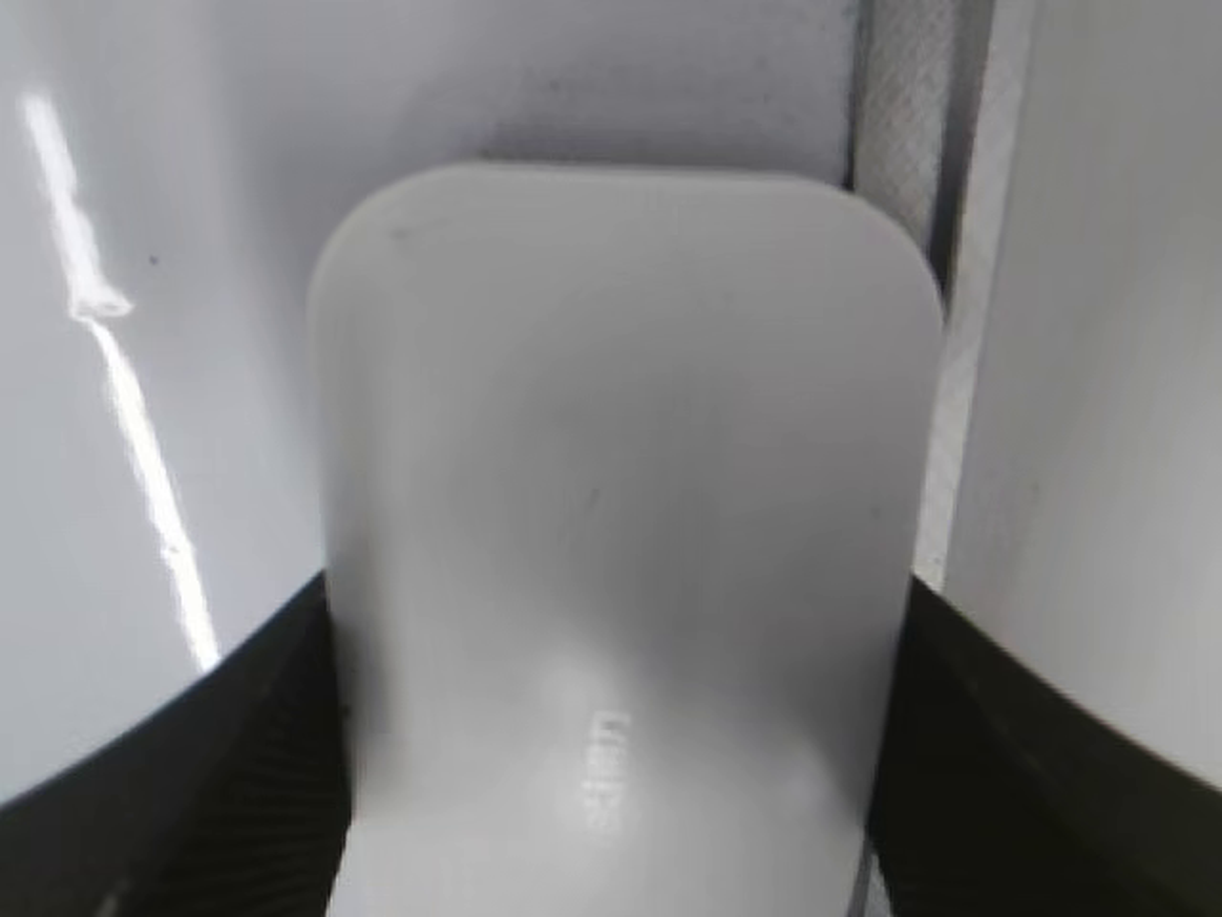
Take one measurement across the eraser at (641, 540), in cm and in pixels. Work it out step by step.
Actual size ≈ 6.0 cm
Edge pixels: (327, 540), (913, 540)
Apparent size = 913 - 327 = 586 px
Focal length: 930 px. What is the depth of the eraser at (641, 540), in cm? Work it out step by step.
Distance = focal length × actual size / apparent size = 930 × 6.0 / 586 = 9.5 cm
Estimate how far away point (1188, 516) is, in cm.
13.6
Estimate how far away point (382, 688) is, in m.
0.100
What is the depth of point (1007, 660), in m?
0.092
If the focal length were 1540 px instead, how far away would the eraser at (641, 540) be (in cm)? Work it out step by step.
Distance = focal length × actual size / apparent size = 1540 × 6.0 / 586 = 15.8 cm
